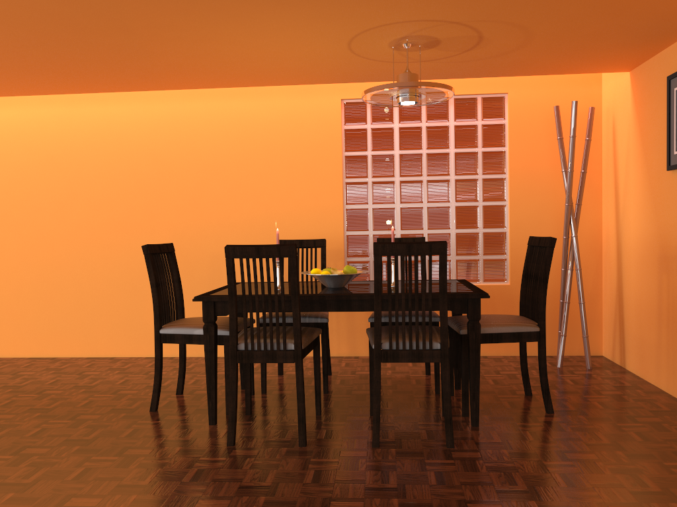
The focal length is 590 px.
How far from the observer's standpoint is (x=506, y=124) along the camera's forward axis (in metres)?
3.81

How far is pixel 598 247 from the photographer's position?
3.78 meters

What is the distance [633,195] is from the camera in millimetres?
3307

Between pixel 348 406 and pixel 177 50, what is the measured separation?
6.17 feet

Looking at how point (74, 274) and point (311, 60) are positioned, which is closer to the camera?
point (311, 60)

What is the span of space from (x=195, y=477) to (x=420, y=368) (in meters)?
1.81

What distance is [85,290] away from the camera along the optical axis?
406 cm

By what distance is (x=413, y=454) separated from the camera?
86.8 inches

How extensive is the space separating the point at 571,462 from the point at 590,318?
6.27 feet

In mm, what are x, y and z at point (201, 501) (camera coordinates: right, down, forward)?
(-432, 785, 1854)

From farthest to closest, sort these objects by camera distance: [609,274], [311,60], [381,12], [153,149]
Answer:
[153,149] → [609,274] → [311,60] → [381,12]

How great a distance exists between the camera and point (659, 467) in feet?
6.69

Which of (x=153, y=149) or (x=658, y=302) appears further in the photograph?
(x=153, y=149)

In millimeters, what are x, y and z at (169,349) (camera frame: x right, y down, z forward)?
(-1161, 661, 4030)

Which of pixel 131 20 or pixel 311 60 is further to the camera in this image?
pixel 311 60

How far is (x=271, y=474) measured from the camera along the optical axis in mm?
2050

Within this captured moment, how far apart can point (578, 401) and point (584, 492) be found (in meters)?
1.05

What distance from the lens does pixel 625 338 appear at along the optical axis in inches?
135

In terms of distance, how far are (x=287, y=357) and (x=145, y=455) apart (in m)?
0.65

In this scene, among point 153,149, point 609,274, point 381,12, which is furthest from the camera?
point 153,149

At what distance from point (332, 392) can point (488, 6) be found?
1.97 metres

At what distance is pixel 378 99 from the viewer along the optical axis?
2794 millimetres

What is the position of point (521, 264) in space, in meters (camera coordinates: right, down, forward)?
(1.20, 0.07, 3.82)
